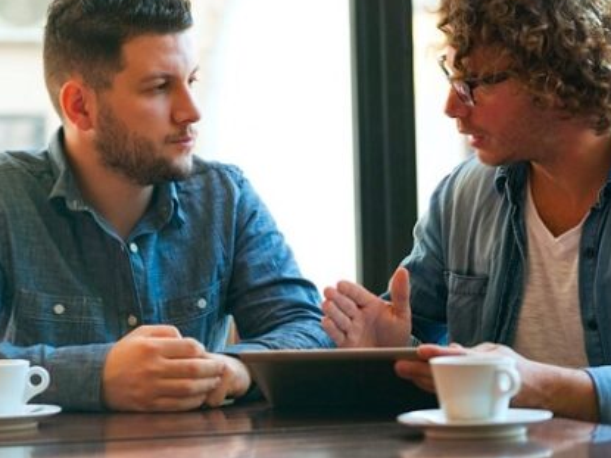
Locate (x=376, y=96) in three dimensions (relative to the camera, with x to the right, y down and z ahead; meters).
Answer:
(0.17, -0.32, 3.33)

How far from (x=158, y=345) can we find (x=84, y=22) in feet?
2.73

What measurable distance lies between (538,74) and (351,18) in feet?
4.01

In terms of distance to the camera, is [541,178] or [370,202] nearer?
[541,178]

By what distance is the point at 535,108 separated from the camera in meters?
2.18

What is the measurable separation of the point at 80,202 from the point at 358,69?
125cm

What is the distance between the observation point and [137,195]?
2343mm

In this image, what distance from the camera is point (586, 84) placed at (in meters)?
2.15

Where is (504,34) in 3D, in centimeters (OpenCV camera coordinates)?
(31, -31, 220)

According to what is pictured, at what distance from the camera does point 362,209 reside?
131 inches

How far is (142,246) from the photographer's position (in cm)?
227

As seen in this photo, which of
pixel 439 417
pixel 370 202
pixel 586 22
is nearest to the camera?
pixel 439 417

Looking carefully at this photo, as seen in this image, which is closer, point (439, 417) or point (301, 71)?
point (439, 417)

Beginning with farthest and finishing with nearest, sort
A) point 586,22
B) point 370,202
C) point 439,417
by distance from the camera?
point 370,202
point 586,22
point 439,417

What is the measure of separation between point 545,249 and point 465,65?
1.06ft

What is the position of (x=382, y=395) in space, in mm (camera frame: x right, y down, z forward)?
(94, 204, 1711)

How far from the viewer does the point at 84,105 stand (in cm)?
244

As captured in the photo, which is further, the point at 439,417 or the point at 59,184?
the point at 59,184

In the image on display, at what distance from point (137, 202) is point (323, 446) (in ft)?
3.63

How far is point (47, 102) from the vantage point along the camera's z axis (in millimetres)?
3165

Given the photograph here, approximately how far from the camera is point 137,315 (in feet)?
7.29

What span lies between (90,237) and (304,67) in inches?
48.7

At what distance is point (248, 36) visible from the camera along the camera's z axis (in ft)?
10.9
